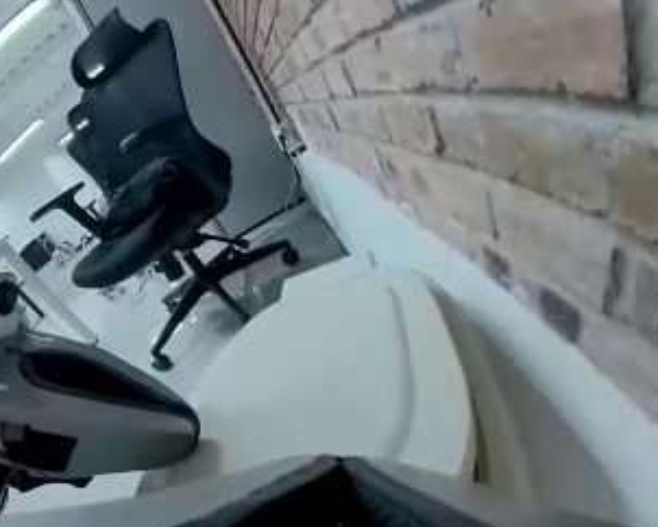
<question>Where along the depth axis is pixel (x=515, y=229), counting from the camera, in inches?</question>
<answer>8.7 in</answer>
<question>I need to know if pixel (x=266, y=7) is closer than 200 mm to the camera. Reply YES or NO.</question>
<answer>NO</answer>
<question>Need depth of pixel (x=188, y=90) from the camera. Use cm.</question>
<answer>144.3 cm</answer>
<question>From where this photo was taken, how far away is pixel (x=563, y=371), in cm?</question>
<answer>20.4 cm</answer>
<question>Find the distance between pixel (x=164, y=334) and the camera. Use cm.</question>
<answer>105.7 cm</answer>
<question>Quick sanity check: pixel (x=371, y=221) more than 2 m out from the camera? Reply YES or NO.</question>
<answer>NO</answer>
